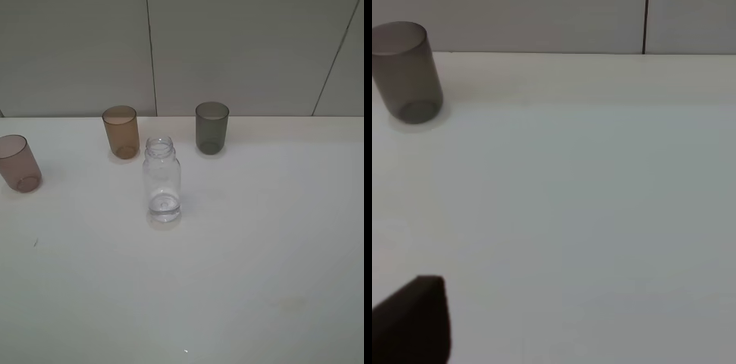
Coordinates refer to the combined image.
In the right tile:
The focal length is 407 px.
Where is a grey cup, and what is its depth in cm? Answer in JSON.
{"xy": [402, 72], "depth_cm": 48.0}
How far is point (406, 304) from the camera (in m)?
0.10
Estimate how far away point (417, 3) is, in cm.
60.0
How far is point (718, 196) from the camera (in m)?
0.47
